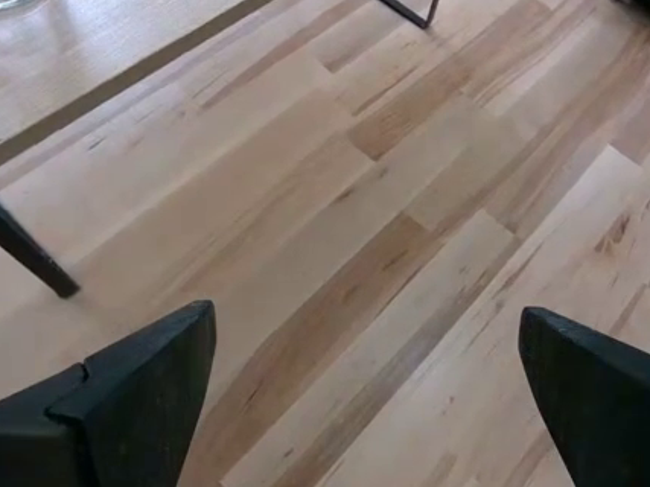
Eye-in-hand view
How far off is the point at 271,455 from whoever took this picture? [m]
0.310
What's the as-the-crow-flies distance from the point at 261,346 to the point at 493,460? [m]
0.172
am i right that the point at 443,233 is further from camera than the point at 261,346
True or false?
True
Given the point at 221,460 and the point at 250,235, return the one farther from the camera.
point at 250,235
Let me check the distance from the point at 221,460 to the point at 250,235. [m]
0.157
